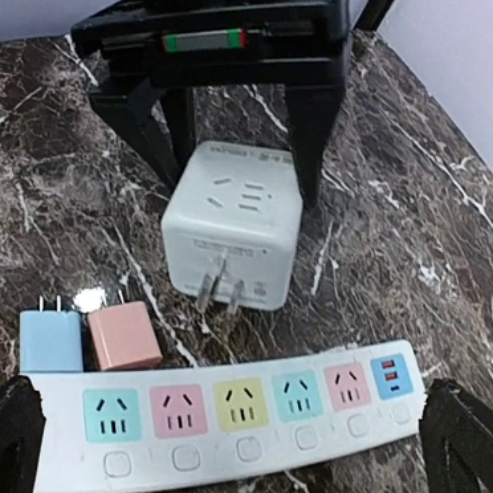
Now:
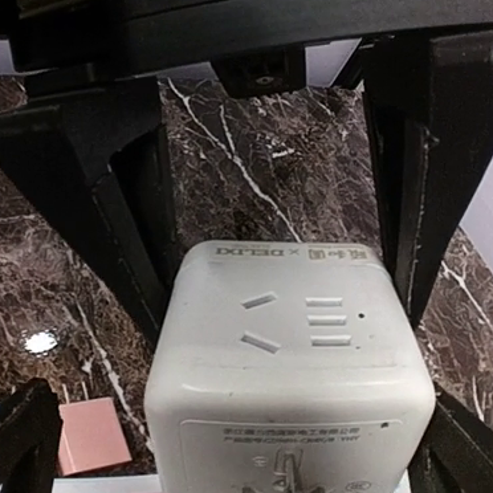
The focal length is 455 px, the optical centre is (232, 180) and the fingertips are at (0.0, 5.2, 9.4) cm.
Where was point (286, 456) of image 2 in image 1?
[222, 259]
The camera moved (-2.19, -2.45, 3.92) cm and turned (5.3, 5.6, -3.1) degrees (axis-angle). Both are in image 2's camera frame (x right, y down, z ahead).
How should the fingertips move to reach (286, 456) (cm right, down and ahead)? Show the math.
Match in image 1: (222, 259)
Lens distortion: too large to triangulate
Estimated depth ≈ 7.8 cm
Right of the camera ≈ 1.1 cm
Down from the camera ≈ 5.4 cm
Offset = (right, down, depth) - fingertips = (1.1, 5.4, 7.8) - (0.0, 5.2, 9.4) = (1.1, 0.2, -1.6) cm
Between the fingers? yes
